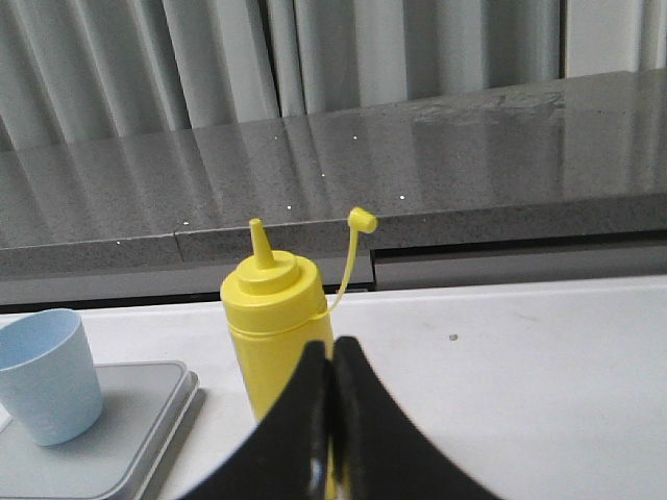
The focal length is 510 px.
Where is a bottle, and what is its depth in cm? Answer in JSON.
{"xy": [274, 301], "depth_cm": 29.0}
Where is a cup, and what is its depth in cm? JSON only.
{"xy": [49, 385], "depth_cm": 37.2}
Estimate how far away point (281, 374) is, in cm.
30.7
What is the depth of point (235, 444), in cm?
41.9
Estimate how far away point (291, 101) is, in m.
1.14
